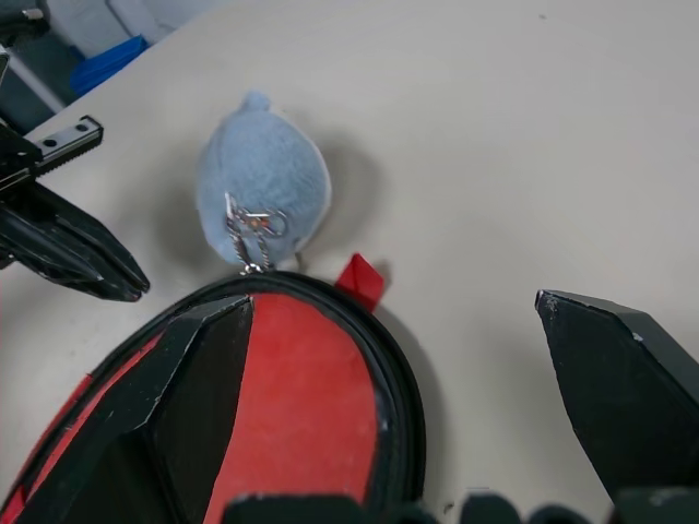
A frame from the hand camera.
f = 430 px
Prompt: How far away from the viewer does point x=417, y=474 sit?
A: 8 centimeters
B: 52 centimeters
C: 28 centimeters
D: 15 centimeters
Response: D: 15 centimeters

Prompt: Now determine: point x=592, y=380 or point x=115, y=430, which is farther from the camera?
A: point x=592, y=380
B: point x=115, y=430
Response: A: point x=592, y=380

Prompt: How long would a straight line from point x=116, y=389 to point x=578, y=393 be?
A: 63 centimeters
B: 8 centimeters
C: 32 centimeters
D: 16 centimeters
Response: B: 8 centimeters

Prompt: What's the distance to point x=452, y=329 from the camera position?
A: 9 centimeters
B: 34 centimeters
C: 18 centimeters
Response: C: 18 centimeters

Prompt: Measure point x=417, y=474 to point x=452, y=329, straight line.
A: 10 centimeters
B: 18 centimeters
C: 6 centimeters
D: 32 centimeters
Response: C: 6 centimeters

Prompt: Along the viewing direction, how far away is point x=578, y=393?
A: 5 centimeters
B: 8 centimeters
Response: B: 8 centimeters

